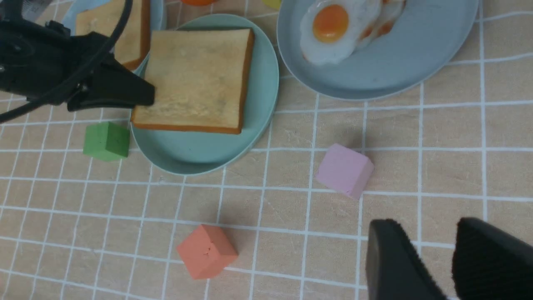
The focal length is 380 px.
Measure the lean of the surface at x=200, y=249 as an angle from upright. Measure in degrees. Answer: 89
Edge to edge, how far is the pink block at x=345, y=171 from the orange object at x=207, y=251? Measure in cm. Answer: 10.5
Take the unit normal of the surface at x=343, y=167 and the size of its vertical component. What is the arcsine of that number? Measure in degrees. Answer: 88
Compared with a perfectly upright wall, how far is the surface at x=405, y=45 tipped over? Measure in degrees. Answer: 89
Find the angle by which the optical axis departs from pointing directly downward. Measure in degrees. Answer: 29
